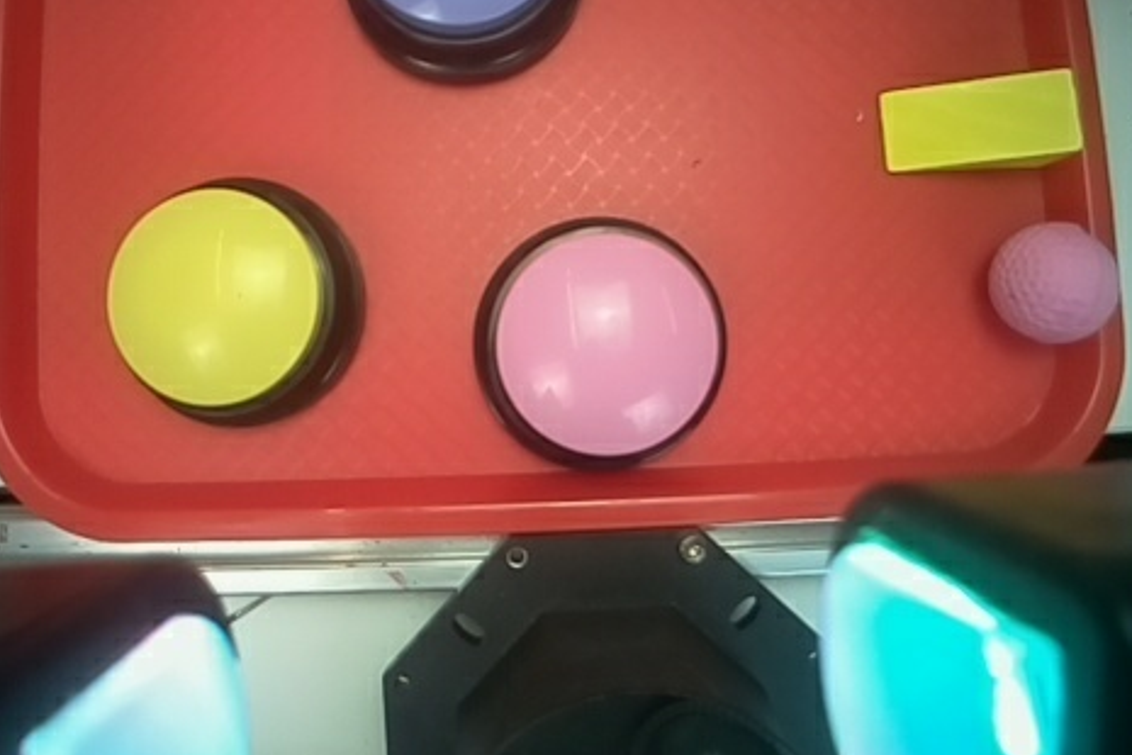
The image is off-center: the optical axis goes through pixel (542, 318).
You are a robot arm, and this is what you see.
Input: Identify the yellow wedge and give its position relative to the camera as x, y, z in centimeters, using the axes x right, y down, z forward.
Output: (16.0, -7.2, 28.6)
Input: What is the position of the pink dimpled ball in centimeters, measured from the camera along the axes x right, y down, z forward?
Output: (17.5, -1.2, 27.0)
